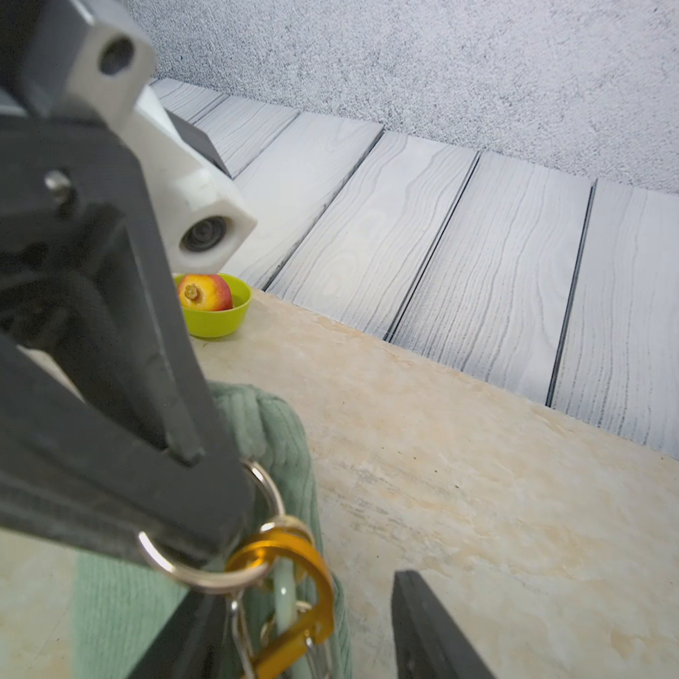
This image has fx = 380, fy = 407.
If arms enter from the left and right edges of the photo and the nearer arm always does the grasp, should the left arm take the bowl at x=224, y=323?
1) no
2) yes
2
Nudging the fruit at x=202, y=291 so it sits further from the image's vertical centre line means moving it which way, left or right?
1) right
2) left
2
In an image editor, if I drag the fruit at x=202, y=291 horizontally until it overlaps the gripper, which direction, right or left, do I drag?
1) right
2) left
1
